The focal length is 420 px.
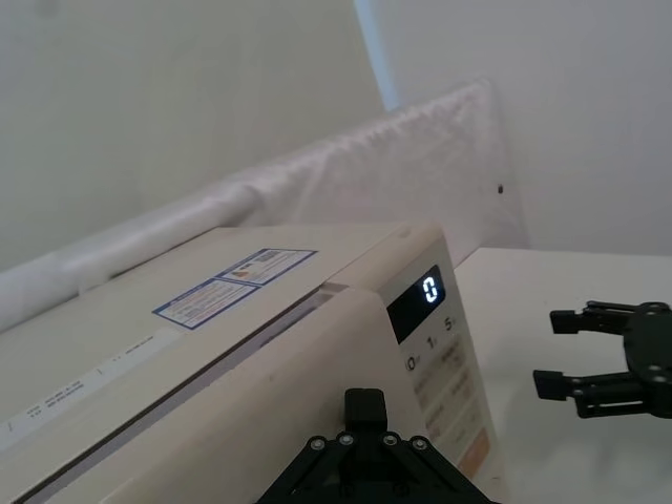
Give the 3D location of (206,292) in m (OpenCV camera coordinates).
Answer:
(-0.082, 0.024, 0.255)

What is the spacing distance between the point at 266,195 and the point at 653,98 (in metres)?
0.62

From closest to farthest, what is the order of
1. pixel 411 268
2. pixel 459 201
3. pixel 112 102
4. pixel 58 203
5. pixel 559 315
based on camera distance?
pixel 411 268 → pixel 559 315 → pixel 58 203 → pixel 112 102 → pixel 459 201

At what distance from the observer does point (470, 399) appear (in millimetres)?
273

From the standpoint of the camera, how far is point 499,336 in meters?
0.54

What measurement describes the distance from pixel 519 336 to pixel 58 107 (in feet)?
1.98

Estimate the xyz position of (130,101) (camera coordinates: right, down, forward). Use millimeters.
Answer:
(-258, -187, 510)

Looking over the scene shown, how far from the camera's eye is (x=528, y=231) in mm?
857

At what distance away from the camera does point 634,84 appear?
25.55 inches

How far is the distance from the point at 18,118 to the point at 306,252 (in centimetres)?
38.4

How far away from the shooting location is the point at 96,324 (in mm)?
267

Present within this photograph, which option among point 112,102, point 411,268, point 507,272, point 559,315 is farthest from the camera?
point 507,272

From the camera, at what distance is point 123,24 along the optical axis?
0.50 m

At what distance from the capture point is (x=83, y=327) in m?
0.27

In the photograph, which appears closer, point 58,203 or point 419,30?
point 58,203

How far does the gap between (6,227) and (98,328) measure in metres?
0.27

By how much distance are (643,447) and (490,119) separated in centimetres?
60.9

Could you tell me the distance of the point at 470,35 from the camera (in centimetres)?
75.1

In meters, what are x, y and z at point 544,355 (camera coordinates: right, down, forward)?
(0.236, 0.118, 0.476)

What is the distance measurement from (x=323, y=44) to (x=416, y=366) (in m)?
0.67

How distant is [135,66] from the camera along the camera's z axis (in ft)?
1.69

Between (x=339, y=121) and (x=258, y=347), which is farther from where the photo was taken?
(x=339, y=121)

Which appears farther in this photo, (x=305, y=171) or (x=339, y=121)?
(x=339, y=121)
